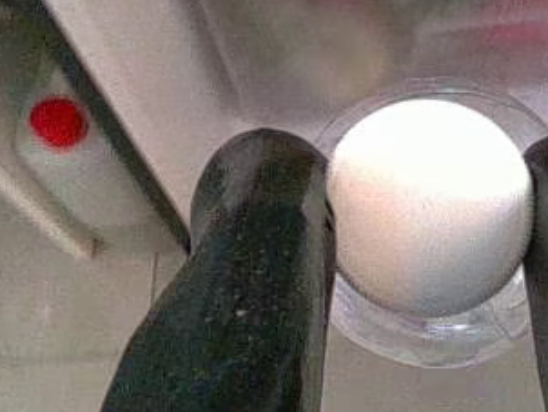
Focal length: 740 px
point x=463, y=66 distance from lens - 646 mm
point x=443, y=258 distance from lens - 89 mm
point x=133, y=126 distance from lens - 500 mm
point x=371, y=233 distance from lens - 92 mm
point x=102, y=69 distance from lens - 434 mm
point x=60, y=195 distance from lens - 693 mm
